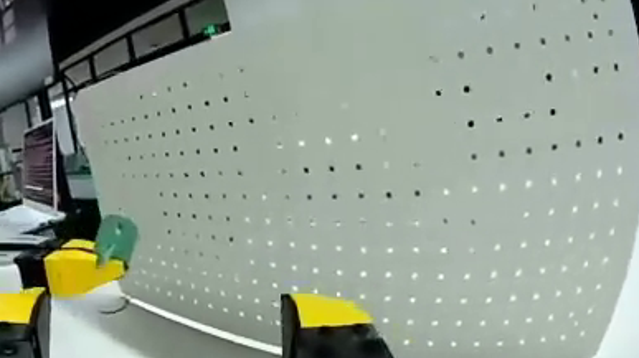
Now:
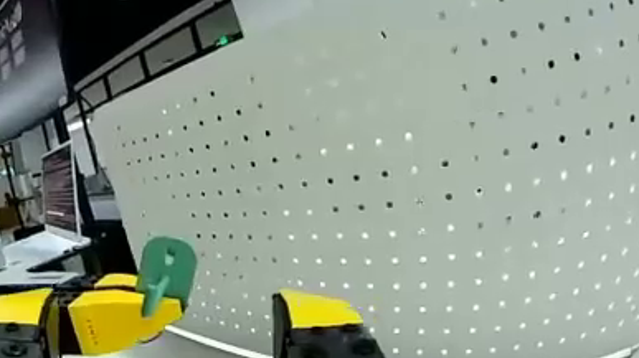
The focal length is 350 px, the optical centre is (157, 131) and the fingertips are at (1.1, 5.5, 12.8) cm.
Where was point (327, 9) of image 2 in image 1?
[315, 9]
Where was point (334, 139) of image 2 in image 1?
[312, 132]
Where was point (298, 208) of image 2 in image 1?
[271, 194]
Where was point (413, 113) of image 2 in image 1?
[388, 113]
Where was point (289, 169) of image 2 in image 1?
[266, 156]
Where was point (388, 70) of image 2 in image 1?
[368, 72]
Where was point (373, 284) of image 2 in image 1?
[342, 271]
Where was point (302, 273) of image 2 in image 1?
[273, 255]
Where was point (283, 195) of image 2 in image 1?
[258, 181]
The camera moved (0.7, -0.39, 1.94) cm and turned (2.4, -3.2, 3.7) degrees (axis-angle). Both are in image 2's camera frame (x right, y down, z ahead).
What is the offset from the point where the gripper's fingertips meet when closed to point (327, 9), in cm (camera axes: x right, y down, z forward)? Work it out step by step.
In image 1: (315, 9)
Lens distortion: too large to triangulate
Depth by eye: about 24.4 cm
Right of the camera: about 13.6 cm
Down from the camera: about -9.8 cm
From the fingertips = (right, down, depth) - fingertips = (13.6, -9.8, 24.4) - (1.1, 5.5, 12.8) = (12.5, -15.3, 11.6) cm
Between the fingers? no
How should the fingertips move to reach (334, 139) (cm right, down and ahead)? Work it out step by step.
In image 1: (312, 132)
Lens distortion: too large to triangulate
Depth by eye: about 26.2 cm
Right of the camera: about 14.5 cm
Down from the camera: about 0.7 cm
From the fingertips = (right, down, depth) - fingertips = (14.5, 0.7, 26.2) - (1.1, 5.5, 12.8) = (13.4, -4.8, 13.4) cm
Between the fingers? no
